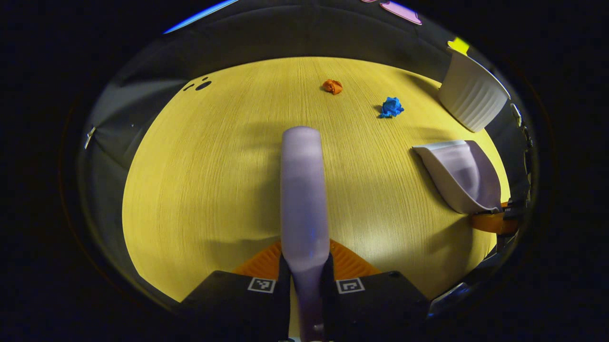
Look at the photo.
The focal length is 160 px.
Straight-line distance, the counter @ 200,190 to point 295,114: 18.4 centimetres.
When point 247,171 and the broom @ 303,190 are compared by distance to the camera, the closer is the broom @ 303,190.
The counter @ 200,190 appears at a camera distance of 16.4 centimetres.
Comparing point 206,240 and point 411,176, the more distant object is point 411,176.
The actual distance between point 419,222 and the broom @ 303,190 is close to 15.8 centimetres.
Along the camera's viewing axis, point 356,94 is 24.5 centimetres out.
